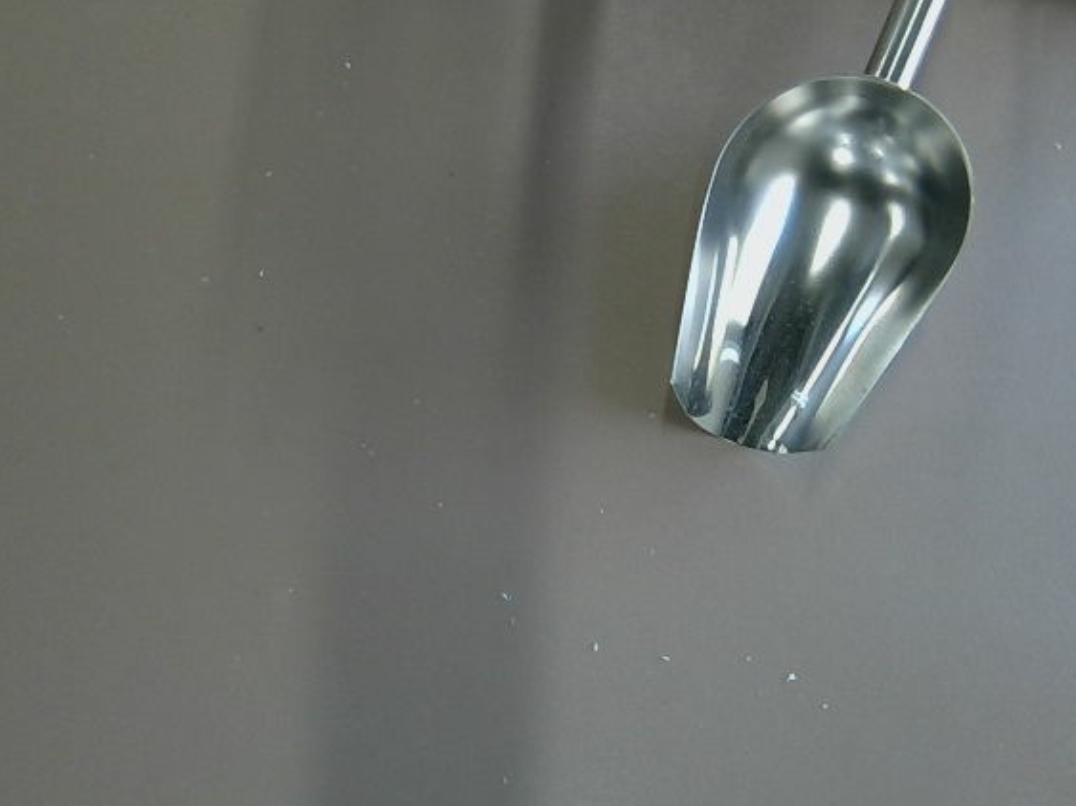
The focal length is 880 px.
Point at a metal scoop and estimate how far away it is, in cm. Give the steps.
Location: (826, 261)
Edges: (730, 137), (970, 217)
Apparent span = sqrt((970 - 730)^2 + (217 - 137)^2) = 253 px
True span ≈ 9.5 cm
Depth = focal length * true span / apparent span = 880 * 9.5 / 253 = 33.0 cm
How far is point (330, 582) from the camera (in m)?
0.371
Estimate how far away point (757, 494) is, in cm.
36.8
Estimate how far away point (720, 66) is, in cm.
37.5
